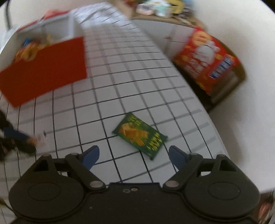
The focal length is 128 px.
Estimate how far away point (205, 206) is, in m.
0.04
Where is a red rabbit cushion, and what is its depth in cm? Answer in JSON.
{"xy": [208, 62], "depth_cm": 63.4}
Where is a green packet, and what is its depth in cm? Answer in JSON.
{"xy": [140, 135], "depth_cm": 21.3}
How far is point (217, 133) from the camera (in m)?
0.26
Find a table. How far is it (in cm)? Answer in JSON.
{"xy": [130, 72], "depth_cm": 29.8}
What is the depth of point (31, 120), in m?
0.20
